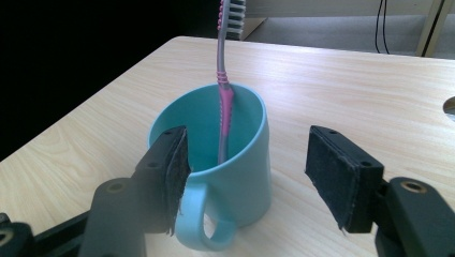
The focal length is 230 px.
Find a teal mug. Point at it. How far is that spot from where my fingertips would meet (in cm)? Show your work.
Where the fingertips would meet: pixel (245, 146), depth ≈ 11.2 cm
Teal mug: pixel (228, 187), depth ≈ 14.6 cm
Forward = object depth - fingertip depth = 14.6 - 11.2 = 3.4 cm
Right of the fingertips ≈ -0.8 cm
Down from the fingertips ≈ 2.9 cm
Total distance = sqrt(forward^2 + right^2 + down^2) = sqrt(3.4^2 + (-0.8)^2 + 2.9^2) = 4.5 cm
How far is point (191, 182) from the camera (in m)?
0.136
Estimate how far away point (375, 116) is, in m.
0.249
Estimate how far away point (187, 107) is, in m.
0.199
